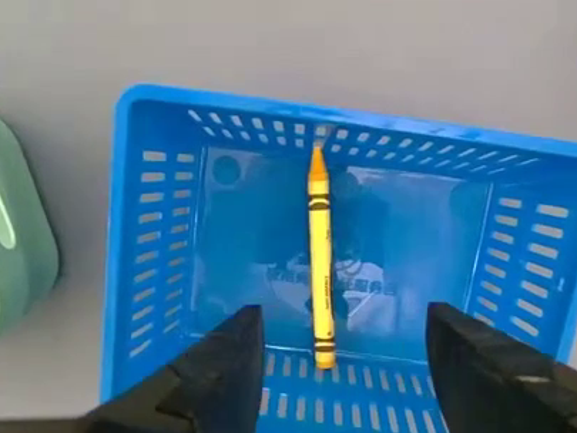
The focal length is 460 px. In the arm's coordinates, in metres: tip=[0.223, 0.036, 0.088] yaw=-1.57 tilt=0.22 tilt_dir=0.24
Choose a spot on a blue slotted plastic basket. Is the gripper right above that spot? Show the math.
Blue slotted plastic basket: pixel (154, 285)
Where the gripper would land: (339, 266)
Gap right in the picture ≈ -0.069 m
Gap up in the picture ≈ -0.002 m
Picture right, in the arm's axes = (cos(yaw), sin(yaw)) = (cos(-1.57), sin(-1.57)) = (0.001, -1.000)
Picture up, in the arm's axes = (-sin(yaw), cos(yaw)) = (1.000, 0.001)
Move = gap right · picture right + gap up · picture up = -0.069 · (0.001, -1.000) + (-0.002) · (1.000, 0.001) = (-0.002, 0.069) m
Goal = tip + move = (0.223, 0.036) + (-0.002, 0.069) = (0.221, 0.105) m
Length of the move = √((-0.002)² + 0.069²) = 0.069 m
Lined up (within 0.02 m)? 0.069 ≥ 0.02, so no
